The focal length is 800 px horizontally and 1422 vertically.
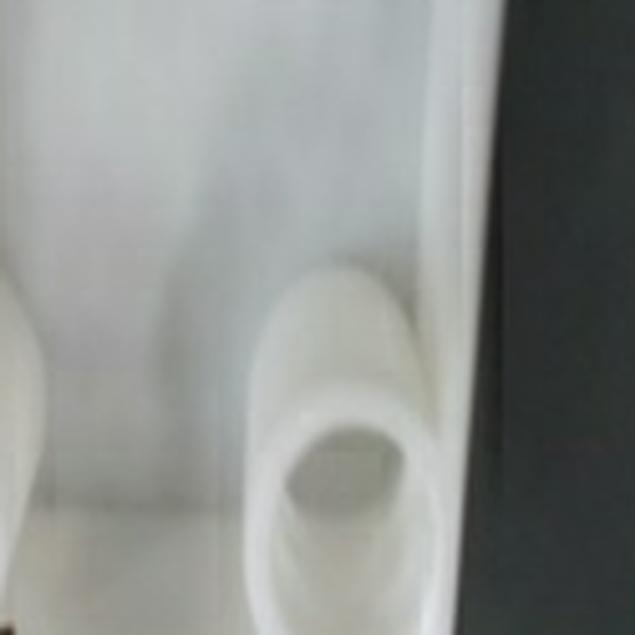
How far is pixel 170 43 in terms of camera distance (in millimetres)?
129

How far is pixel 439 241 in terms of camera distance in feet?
0.41

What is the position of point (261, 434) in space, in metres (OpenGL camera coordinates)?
(-0.009, -0.010, -0.124)

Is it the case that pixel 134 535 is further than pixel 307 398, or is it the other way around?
pixel 134 535

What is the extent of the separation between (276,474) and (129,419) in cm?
3.7

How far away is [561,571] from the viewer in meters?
0.16

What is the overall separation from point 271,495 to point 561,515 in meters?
0.07

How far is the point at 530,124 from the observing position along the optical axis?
0.455 ft

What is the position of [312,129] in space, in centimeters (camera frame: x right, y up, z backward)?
(-0.1, 1.8, -13.4)

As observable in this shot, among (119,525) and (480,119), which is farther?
(119,525)

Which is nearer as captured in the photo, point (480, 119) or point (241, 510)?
point (480, 119)

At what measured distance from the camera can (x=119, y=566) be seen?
0.451 feet

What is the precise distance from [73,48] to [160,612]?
0.05 m

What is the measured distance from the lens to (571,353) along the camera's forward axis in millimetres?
149

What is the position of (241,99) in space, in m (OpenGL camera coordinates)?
(-0.013, 0.020, -0.132)

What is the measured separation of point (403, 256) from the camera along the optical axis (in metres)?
0.14

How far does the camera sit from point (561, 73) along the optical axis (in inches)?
5.39

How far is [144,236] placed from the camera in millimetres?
136

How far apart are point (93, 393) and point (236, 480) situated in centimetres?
2.7
